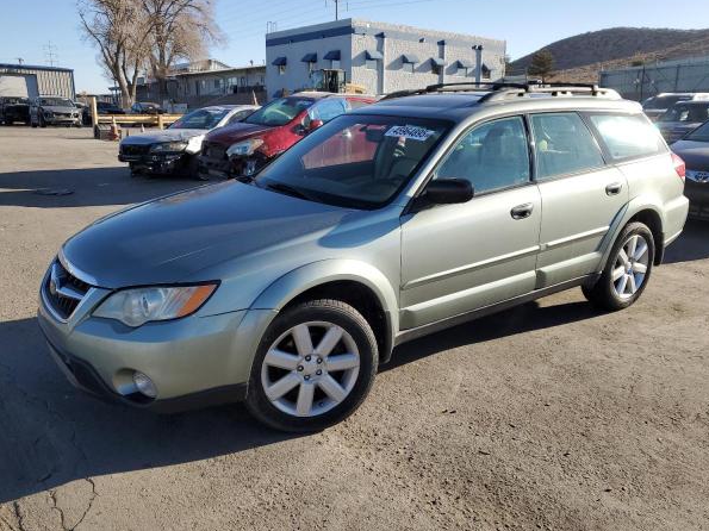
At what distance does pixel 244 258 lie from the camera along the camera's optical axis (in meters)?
2.98

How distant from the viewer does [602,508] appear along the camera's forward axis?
2.70m

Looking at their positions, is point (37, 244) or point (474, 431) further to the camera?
point (37, 244)

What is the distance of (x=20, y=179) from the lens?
12.5 metres

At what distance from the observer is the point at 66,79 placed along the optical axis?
56387 millimetres

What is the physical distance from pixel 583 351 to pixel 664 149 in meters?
2.18

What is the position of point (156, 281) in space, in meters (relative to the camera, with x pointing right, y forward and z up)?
(-0.92, 2.87, -0.08)

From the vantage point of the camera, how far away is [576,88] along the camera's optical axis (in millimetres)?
5071

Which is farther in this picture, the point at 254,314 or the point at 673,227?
the point at 673,227

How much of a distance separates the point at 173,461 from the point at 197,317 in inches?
30.7

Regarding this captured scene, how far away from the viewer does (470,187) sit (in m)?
3.49

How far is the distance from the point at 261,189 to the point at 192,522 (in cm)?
218

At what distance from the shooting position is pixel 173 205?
393cm

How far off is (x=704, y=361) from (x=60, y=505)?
404 cm

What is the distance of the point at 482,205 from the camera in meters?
3.85

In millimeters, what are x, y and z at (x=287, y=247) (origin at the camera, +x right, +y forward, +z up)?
(-337, 3104, 93)

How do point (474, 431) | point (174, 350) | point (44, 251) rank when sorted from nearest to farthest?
point (174, 350)
point (474, 431)
point (44, 251)

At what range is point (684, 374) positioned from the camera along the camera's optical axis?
4.02 m

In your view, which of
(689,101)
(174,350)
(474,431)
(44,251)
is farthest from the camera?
(689,101)

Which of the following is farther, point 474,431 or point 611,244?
point 611,244

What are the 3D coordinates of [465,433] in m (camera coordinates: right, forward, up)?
(0.60, 3.28, -0.91)

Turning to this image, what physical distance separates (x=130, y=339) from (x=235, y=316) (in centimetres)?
48

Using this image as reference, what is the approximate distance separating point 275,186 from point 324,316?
130cm
